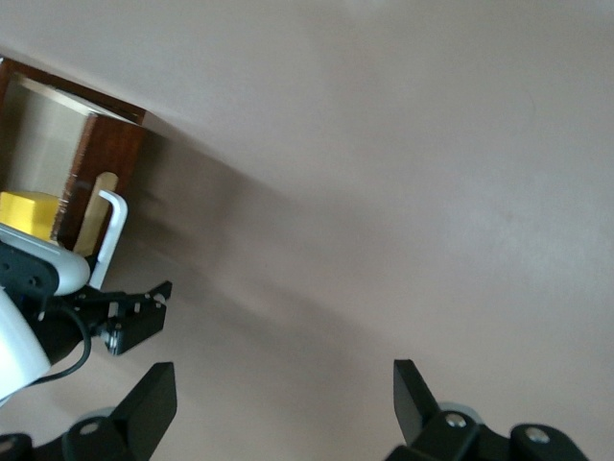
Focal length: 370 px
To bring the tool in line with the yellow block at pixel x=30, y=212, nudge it left.
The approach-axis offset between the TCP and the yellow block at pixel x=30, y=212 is 0.254 meters.
